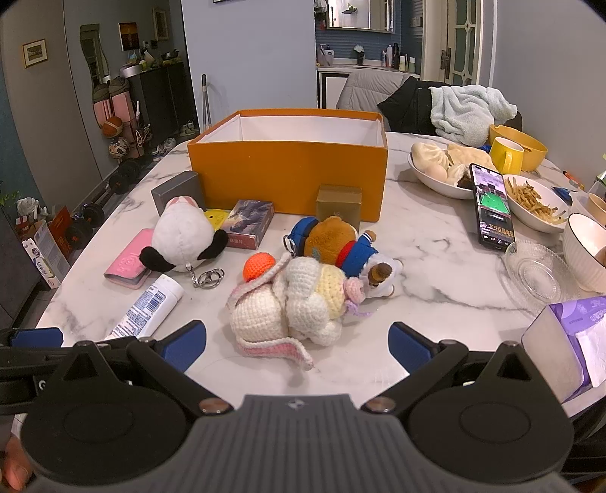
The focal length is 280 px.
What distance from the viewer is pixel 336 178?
37.1 centimetres

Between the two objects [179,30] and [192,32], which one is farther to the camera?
[179,30]

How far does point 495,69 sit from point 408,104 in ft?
1.926

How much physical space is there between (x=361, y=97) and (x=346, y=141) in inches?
25.40

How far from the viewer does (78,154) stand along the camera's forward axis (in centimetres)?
180.6

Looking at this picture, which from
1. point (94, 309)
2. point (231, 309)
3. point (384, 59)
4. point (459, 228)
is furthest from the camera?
point (384, 59)

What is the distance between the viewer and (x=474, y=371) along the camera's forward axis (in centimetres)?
7.5

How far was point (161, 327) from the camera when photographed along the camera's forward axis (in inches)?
11.06

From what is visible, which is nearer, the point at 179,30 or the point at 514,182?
the point at 514,182

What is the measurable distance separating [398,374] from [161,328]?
249 millimetres

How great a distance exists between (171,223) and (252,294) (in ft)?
0.487

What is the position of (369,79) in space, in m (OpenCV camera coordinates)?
(0.281, -0.714, 0.968)

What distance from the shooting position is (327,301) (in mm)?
240

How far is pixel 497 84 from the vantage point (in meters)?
0.880

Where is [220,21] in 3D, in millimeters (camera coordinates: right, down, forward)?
(-545, -1595, 1390)

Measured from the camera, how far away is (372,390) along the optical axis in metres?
0.226

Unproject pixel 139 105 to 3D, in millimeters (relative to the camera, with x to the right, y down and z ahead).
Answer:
(-1667, -1557, 2304)

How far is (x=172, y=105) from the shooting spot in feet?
9.454

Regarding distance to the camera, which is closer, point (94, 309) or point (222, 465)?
point (222, 465)

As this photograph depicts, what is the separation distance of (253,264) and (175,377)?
0.769 feet

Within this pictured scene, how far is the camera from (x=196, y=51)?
152.1cm

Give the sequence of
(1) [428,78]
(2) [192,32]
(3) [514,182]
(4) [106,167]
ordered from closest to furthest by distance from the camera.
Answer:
(3) [514,182] → (2) [192,32] → (1) [428,78] → (4) [106,167]
